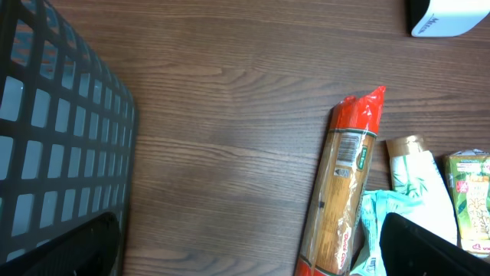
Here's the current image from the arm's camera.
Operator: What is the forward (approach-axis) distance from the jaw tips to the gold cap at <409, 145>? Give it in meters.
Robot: about 0.234 m
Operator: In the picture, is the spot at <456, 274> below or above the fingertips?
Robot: below
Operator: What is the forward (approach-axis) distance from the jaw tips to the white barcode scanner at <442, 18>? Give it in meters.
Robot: about 0.326 m
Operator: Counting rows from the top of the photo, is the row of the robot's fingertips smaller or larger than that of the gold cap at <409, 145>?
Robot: larger
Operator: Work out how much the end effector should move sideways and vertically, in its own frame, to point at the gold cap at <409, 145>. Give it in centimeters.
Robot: right by 22.6 cm and down by 8.7 cm
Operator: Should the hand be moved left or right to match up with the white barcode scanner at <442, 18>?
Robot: right
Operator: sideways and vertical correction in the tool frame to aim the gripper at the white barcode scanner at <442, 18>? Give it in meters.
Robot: right by 0.284 m and up by 0.071 m
